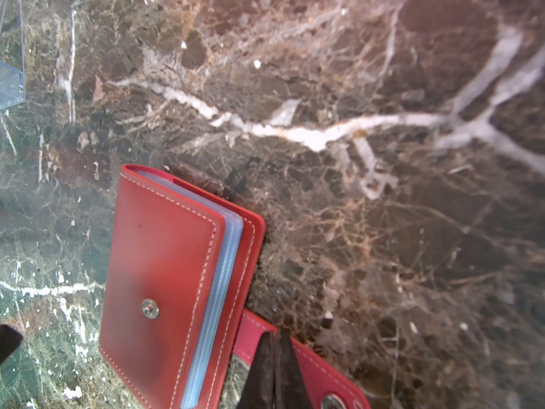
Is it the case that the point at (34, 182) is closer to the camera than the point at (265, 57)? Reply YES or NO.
NO.

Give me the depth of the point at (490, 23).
Around 65 millimetres.

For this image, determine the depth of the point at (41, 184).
Around 198 millimetres.

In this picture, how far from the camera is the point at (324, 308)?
Around 88 millimetres.

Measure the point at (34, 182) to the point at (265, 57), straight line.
Around 237 millimetres.

